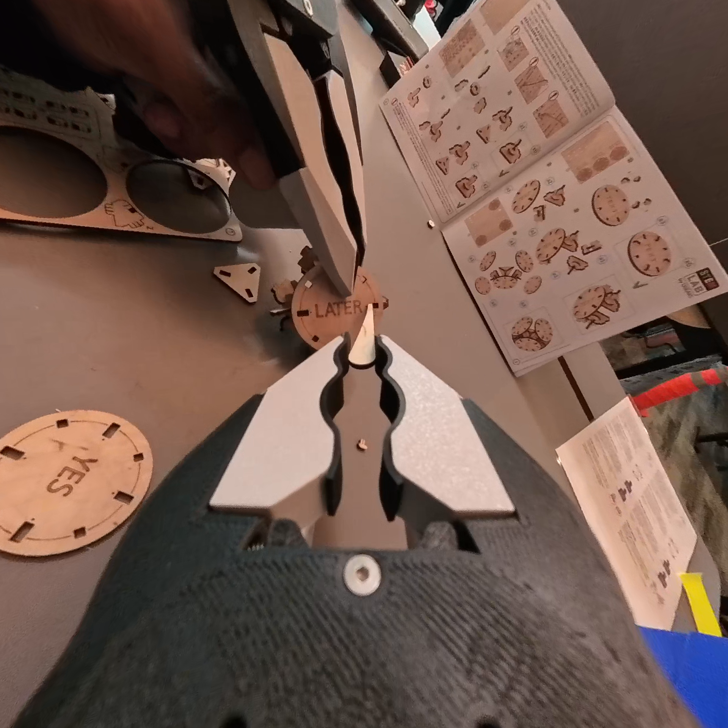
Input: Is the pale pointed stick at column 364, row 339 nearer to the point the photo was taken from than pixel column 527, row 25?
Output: Yes.
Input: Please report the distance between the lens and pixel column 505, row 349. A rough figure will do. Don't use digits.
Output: Three hundred twenty-eight millimetres.
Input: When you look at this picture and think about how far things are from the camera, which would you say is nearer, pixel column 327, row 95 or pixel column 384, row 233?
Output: Pixel column 327, row 95.
